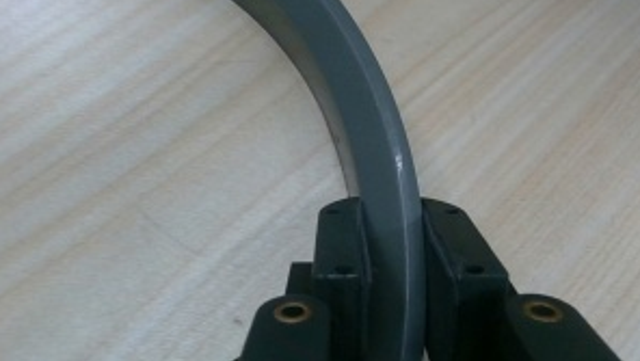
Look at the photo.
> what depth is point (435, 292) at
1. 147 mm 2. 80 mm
2
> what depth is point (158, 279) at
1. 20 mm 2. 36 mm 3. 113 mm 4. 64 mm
3
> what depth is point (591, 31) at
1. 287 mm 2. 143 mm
2
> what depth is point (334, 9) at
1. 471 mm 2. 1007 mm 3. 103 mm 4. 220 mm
3
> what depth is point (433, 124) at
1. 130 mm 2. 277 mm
1
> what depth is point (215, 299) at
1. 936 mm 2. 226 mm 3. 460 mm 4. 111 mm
4
